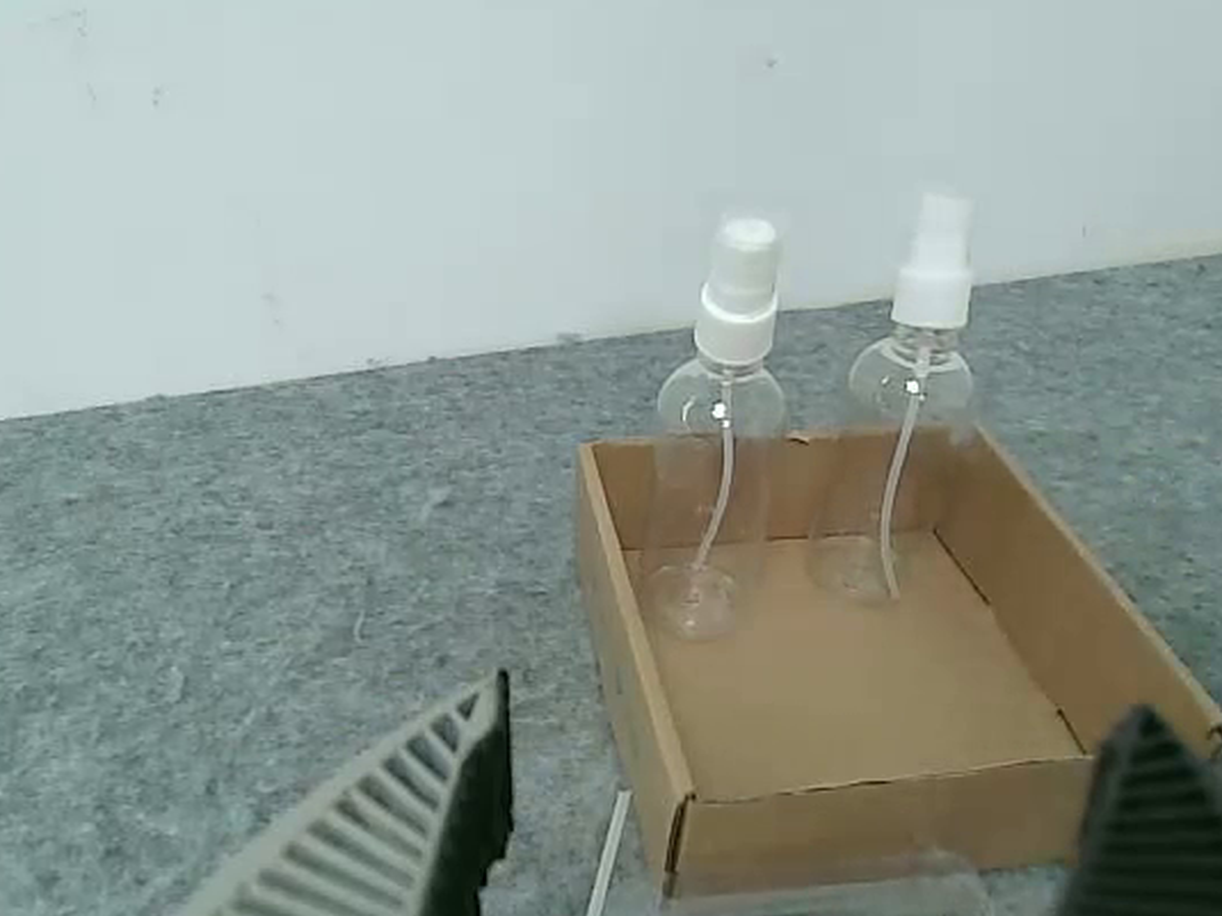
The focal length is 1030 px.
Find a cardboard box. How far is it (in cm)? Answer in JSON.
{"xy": [816, 743], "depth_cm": 36.0}
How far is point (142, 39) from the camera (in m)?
0.435
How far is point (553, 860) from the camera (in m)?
0.312
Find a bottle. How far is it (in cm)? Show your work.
Pixel: (720, 407)
Opposite edges: (657, 423), (783, 434)
Size in the image = √((783 − 657)² + (434 − 423)²) = 126 px
True size ≈ 4.4 cm
Depth = focal length × true size / size in the image = 1030 × 4.4 / 126 = 36.0 cm
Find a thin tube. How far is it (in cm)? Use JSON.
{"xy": [622, 796], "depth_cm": 33.1}
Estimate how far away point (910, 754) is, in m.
0.358
